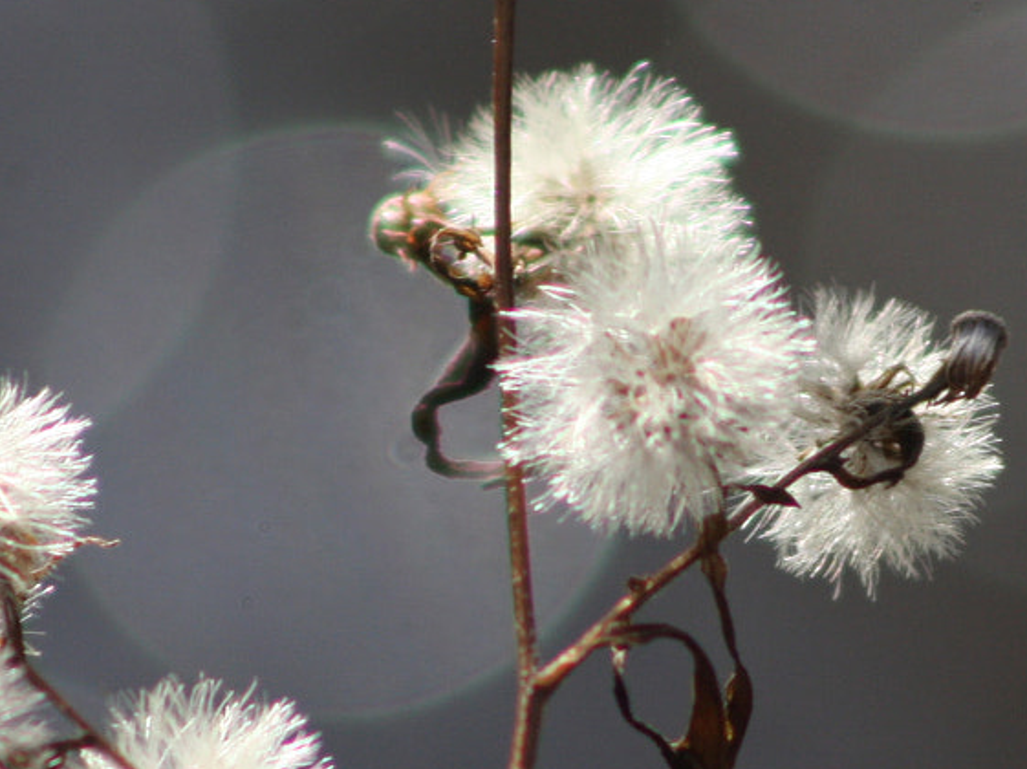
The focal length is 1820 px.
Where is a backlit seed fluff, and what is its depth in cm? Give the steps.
Position in the image: (590, 163)
Endpoints: (418, 176), (733, 152)
Size in pixels = √((733 − 418)² + (176 − 152)²) = 316 px
True size ≈ 1.5 cm
Depth = focal length × true size ÷ size in pixels = 1820 × 1.5 ÷ 316 = 8.6 cm
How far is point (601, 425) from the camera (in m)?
0.07
